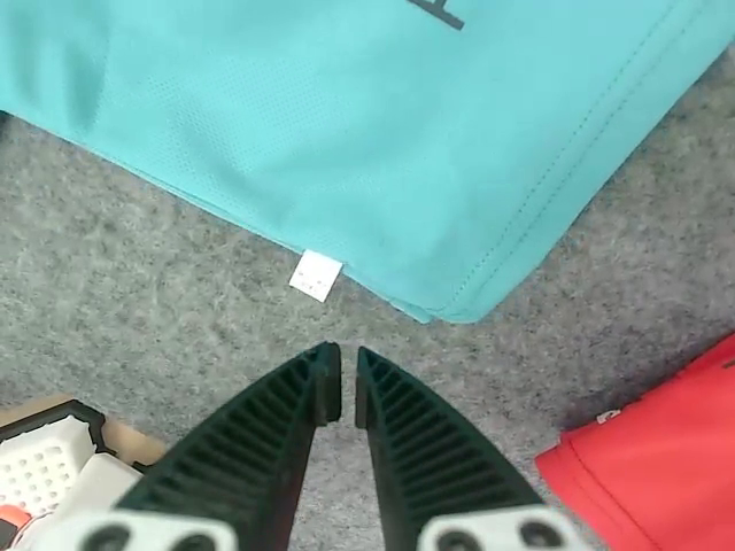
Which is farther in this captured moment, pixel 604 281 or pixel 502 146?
pixel 604 281

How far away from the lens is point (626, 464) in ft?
0.651

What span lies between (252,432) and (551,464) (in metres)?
0.147

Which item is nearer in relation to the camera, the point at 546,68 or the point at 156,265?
the point at 546,68

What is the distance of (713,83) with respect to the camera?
0.159 m

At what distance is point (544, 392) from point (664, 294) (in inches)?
2.44

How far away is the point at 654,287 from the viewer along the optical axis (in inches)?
7.64

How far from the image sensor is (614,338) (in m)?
0.206

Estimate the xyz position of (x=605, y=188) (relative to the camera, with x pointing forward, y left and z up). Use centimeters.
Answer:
(17.8, -7.8, 3.0)

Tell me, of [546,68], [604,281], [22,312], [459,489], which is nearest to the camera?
[459,489]

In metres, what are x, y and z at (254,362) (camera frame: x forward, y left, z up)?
(0.225, 0.054, -0.037)

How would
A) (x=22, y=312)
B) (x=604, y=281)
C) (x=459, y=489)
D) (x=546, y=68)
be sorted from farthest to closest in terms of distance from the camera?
(x=22, y=312) > (x=604, y=281) > (x=546, y=68) > (x=459, y=489)

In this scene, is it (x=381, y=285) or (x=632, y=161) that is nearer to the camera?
(x=632, y=161)

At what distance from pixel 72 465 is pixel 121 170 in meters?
0.150

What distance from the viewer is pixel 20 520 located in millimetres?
260

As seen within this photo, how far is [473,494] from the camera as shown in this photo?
0.085m

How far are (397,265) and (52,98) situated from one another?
0.132 metres

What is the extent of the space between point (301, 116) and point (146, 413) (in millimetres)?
162

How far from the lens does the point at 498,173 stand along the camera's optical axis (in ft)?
0.575

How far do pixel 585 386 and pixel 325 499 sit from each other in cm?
14.1

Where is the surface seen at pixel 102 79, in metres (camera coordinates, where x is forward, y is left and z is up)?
(0.172, 0.091, 0.065)

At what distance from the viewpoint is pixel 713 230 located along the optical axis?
182 mm

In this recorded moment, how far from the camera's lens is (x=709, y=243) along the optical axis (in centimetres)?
18.4
